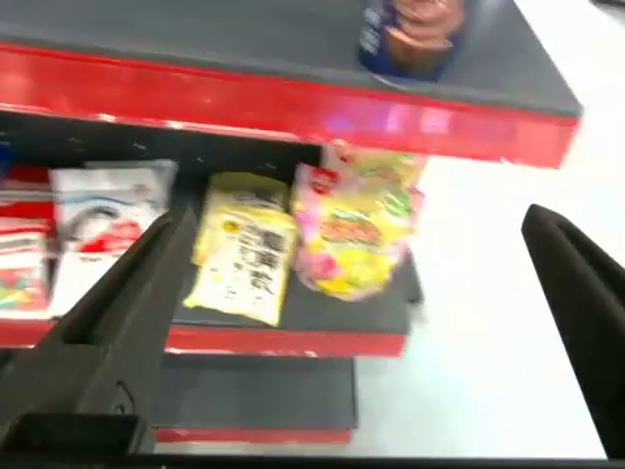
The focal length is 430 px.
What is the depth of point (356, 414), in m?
0.989
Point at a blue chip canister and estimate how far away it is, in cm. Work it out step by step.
Location: (410, 34)
Endpoints: (360, 40), (458, 40)
Size in the image = 458 - 360 = 98 px
Actual size ≈ 6.5 cm
Distance from the camera = focal length · actual size / size in the image = 430 · 6.5 / 98 = 28.5 cm
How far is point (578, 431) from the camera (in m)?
1.162
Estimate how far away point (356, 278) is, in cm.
64.4
